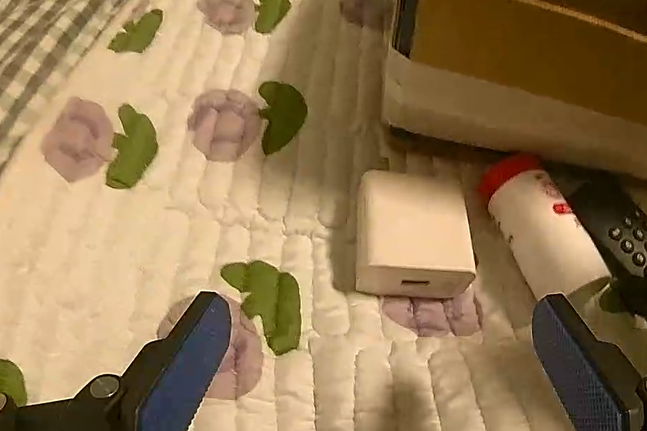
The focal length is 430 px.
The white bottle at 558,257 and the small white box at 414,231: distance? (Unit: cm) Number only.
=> 6.4
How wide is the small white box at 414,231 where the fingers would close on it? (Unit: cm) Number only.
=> 5.0
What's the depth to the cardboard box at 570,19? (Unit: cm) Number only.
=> 14.1
